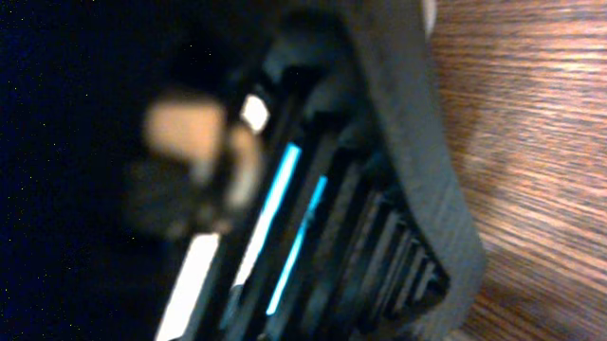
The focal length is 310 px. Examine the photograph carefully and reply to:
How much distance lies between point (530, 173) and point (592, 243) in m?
0.017

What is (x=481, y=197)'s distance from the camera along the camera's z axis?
0.254ft

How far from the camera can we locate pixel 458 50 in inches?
3.13

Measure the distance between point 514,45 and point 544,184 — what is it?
0.032m

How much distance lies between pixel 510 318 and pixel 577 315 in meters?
0.013

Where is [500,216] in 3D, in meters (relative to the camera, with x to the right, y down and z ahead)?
(0.049, 0.011, 0.074)

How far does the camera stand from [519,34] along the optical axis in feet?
0.226

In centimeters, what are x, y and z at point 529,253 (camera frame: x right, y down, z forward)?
(5.3, 1.9, 7.0)

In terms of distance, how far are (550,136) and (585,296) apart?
0.111ft

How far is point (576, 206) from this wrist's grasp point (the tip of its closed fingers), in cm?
7.1

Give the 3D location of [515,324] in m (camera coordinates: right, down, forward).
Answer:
(0.052, 0.037, 0.073)

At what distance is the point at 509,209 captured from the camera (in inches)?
2.86

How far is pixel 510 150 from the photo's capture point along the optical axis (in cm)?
7.2

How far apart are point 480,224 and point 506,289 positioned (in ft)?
0.053

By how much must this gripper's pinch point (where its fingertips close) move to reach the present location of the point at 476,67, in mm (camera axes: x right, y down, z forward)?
(44, -60, -19)

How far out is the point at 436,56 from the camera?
8.4cm

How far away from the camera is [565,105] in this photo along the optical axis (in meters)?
0.064

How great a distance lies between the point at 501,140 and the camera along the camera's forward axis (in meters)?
0.073

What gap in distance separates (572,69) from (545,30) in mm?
10

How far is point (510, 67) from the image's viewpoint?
71mm
